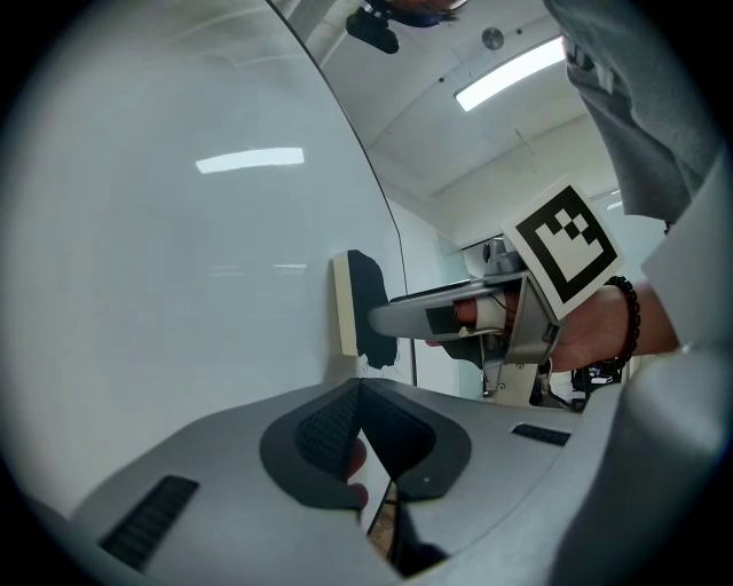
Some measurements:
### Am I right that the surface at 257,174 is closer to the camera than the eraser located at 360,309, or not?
yes

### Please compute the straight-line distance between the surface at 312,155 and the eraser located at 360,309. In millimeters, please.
196 mm

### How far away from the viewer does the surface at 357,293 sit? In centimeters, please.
17.8 cm

